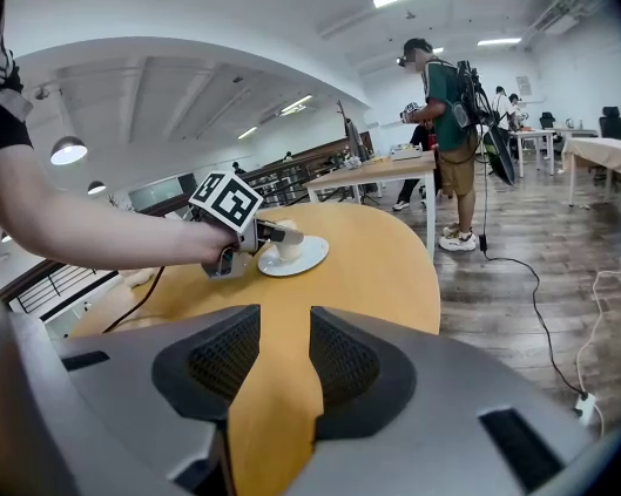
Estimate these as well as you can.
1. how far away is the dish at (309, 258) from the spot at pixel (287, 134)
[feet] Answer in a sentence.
A straight line from the spot at pixel (287, 134) to the dish at (309, 258) would be 21.9 feet long.
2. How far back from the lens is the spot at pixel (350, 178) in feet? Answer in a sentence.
The picture puts the spot at pixel (350, 178) at a depth of 4.0 feet.
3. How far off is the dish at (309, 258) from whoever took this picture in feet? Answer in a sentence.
The camera sees the dish at (309, 258) at a depth of 1.1 feet.
